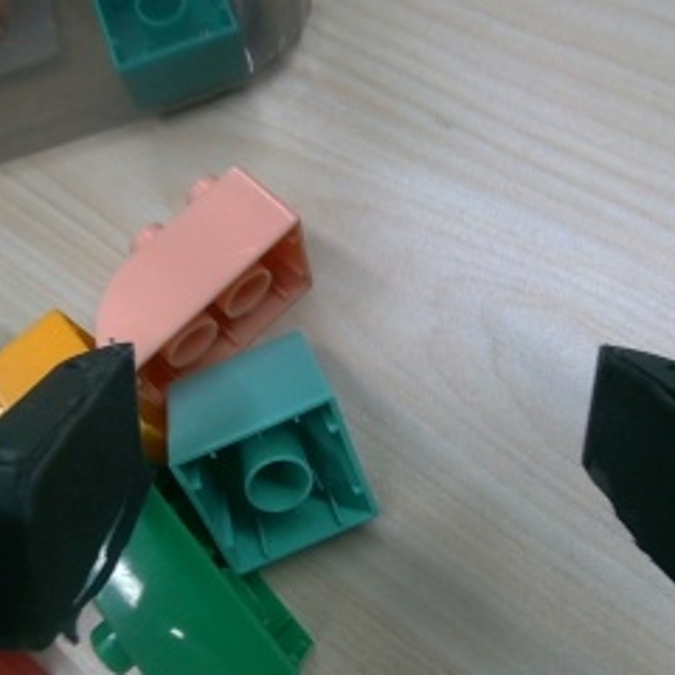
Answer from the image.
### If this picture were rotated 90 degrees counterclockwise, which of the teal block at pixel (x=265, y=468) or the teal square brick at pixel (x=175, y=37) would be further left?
the teal square brick

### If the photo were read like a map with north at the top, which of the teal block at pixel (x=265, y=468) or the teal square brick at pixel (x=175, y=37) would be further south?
the teal block

